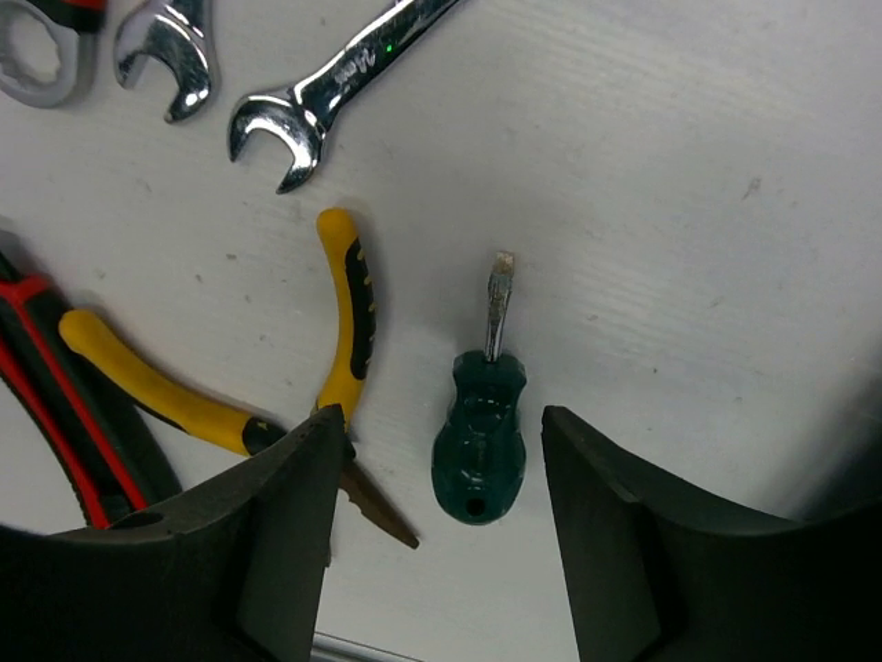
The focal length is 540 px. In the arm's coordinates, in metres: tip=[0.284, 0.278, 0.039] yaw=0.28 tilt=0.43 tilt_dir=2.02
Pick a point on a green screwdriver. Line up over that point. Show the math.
Green screwdriver: pixel (480, 443)
Where the gripper would land: (452, 343)
Gap right in the picture: about 0.012 m
Gap up in the picture: about -0.024 m
Picture right, in the arm's axes = (cos(yaw), sin(yaw)) = (cos(0.28), sin(0.28)) = (0.961, 0.276)
Picture up, in the arm's axes = (-sin(yaw), cos(yaw)) = (-0.276, 0.961)
Move = gap right * picture right + gap up * picture up = 0.012 * (0.961, 0.276) + (-0.024) * (-0.276, 0.961) = (0.018, -0.020) m
New position = tip + move = (0.284, 0.278) + (0.018, -0.020) = (0.302, 0.258) m
Length of the move = sqrt(0.018^2 + (-0.020)^2) = 0.027 m
Lined up already (within 0.02 m)? 0.027 >= 0.02, so no
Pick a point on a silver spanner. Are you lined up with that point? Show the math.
Silver spanner: pixel (345, 76)
Where the gripper would land: (452, 343)
Gap right in the picture: about -0.030 m
Gap up in the picture: about 0.087 m
Picture right, in the arm's axes = (cos(yaw), sin(yaw)) = (cos(0.28), sin(0.28)) = (0.961, 0.276)
Picture up, in the arm's axes = (-sin(yaw), cos(yaw)) = (-0.276, 0.961)
Move = gap right * picture right + gap up * picture up = -0.030 * (0.961, 0.276) + 0.087 * (-0.276, 0.961) = (-0.053, 0.075) m
New position = tip + move = (0.284, 0.278) + (-0.053, 0.075) = (0.231, 0.353) m
Length of the move = sqrt((-0.053)^2 + 0.075^2) = 0.092 m
Lined up (within 0.02 m)? 0.092 >= 0.02, so no
